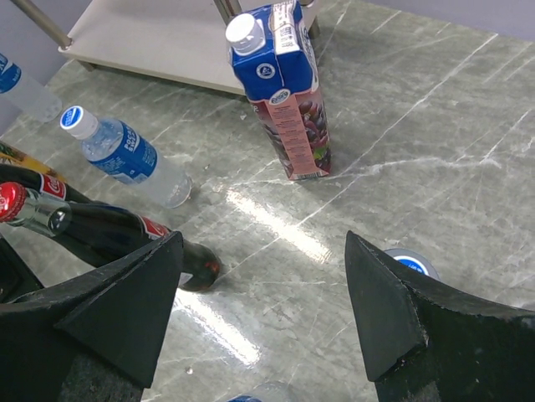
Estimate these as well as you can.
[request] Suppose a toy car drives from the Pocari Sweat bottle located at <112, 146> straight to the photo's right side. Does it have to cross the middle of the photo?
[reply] yes
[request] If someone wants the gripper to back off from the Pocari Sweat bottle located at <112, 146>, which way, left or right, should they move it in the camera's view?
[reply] right
